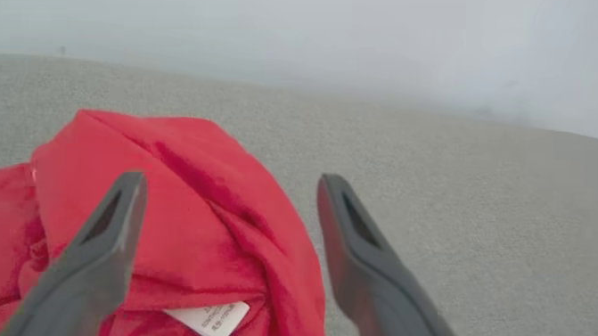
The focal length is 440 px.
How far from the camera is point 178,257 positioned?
16.6cm

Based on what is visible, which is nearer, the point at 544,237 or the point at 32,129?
the point at 32,129

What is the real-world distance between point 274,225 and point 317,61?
0.489 metres

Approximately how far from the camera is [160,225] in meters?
0.167

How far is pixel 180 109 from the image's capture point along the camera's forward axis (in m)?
0.376

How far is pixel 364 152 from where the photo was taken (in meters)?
0.436

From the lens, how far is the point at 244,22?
55.6 centimetres

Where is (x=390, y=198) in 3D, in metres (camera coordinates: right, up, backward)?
(0.079, -0.026, -0.403)

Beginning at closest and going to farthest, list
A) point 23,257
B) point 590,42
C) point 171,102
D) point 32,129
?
point 23,257, point 32,129, point 171,102, point 590,42

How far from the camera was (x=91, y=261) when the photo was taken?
76 millimetres

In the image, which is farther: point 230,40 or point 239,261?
point 230,40

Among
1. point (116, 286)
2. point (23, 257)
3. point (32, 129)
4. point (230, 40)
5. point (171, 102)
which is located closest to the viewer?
point (116, 286)

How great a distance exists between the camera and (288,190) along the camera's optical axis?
35.7cm

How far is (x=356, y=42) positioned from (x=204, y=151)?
493 mm

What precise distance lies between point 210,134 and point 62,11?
1.225 feet

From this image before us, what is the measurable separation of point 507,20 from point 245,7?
1.380ft

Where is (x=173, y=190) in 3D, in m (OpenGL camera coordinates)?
(-0.053, -0.010, -0.179)

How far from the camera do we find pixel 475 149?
20.49 inches

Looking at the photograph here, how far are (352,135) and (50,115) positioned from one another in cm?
28.2

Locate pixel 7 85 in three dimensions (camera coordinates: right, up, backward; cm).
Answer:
(-24.4, 6.8, -32.7)

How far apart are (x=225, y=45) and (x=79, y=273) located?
0.538m

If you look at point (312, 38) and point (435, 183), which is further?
point (312, 38)

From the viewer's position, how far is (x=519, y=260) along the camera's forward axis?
418 millimetres
